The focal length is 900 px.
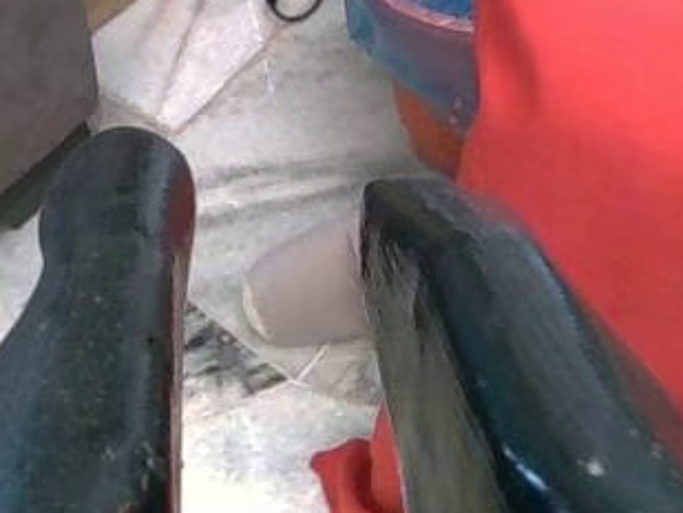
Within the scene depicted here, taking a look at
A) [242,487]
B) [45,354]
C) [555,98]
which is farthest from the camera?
[242,487]

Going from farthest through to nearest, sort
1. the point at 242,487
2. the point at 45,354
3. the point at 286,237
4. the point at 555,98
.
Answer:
the point at 286,237, the point at 242,487, the point at 555,98, the point at 45,354

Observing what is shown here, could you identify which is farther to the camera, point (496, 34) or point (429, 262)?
point (496, 34)

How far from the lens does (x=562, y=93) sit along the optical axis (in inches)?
13.34

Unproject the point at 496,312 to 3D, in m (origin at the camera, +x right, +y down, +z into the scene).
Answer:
(0.011, 0.004, 0.070)

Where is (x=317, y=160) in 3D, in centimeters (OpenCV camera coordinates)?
(-2.6, -9.8, 92.1)

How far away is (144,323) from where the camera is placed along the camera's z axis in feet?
0.217

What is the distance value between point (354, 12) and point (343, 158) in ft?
0.722

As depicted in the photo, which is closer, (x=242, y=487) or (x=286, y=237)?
(x=242, y=487)

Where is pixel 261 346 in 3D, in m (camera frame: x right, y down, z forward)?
(-0.074, 0.080, 0.831)

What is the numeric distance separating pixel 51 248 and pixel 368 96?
896mm

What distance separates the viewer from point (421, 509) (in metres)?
0.085

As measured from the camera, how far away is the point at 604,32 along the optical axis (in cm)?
32.8

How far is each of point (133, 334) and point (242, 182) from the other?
0.860 meters

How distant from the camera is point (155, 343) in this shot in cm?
6.5

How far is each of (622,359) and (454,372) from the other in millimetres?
12

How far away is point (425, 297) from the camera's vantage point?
7.6cm

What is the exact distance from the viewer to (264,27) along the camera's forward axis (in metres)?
1.017

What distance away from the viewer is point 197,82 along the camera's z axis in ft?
3.230

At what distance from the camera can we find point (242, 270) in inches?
34.23

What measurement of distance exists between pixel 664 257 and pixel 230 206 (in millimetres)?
608

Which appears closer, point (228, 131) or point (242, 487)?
point (242, 487)

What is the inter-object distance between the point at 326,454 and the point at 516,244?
2.267 feet
